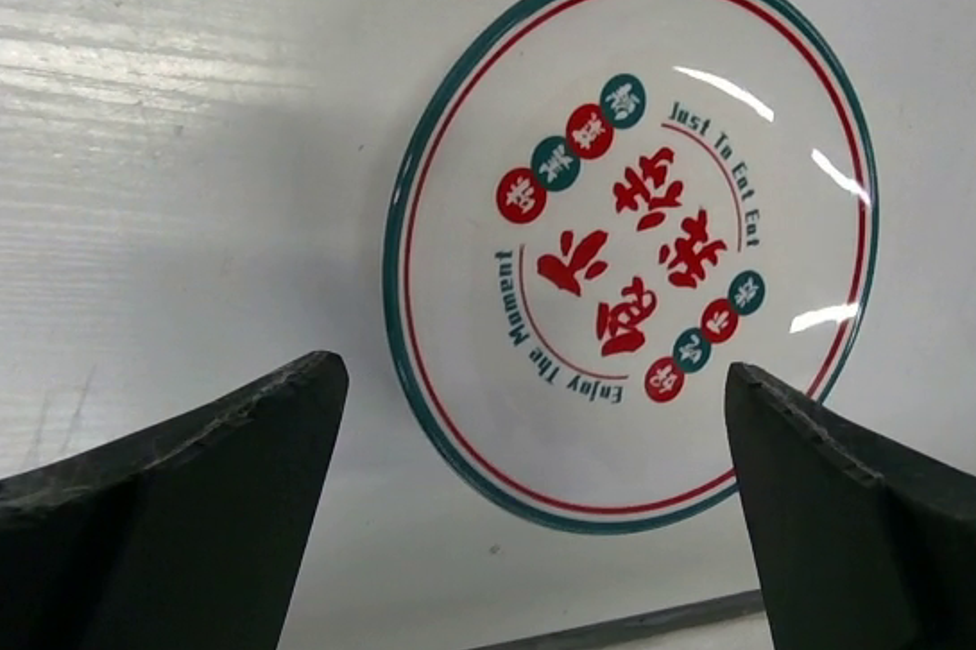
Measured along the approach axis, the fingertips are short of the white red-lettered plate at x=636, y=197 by 11.5 centimeters.
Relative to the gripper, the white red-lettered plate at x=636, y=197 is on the right.
